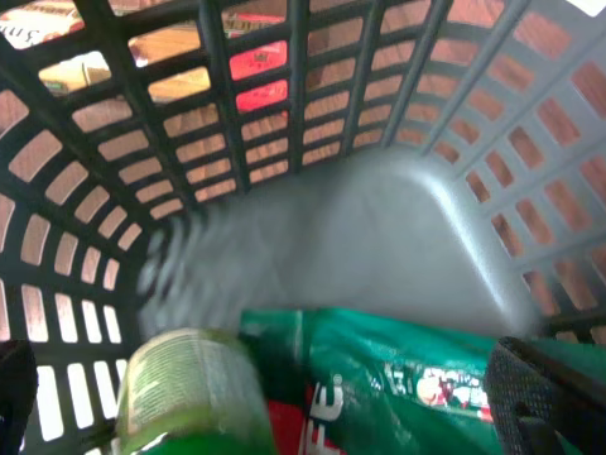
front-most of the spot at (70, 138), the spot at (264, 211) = the spot at (70, 138)
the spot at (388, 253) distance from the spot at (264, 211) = 3.3 inches
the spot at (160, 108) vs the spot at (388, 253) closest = the spot at (160, 108)
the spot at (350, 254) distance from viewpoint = 10.6 inches
